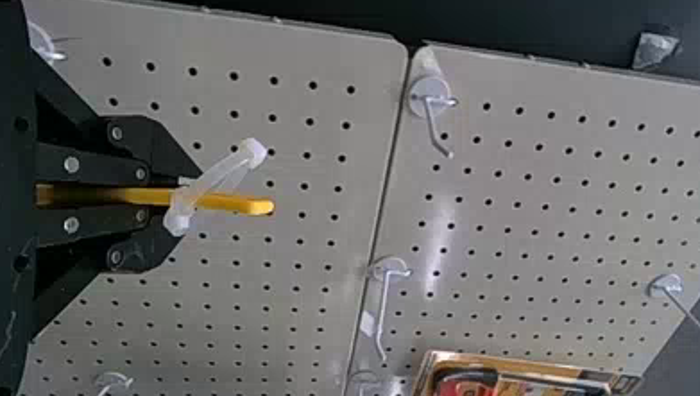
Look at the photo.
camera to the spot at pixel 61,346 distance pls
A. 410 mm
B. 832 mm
A. 410 mm
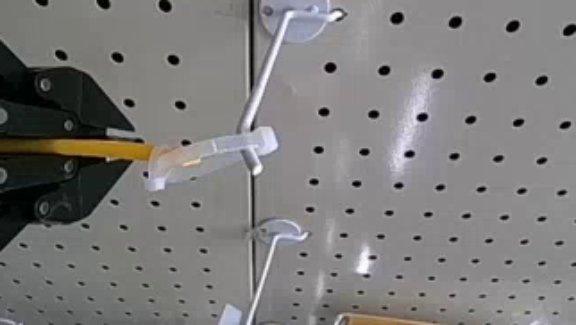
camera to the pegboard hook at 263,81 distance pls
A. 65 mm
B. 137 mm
B. 137 mm
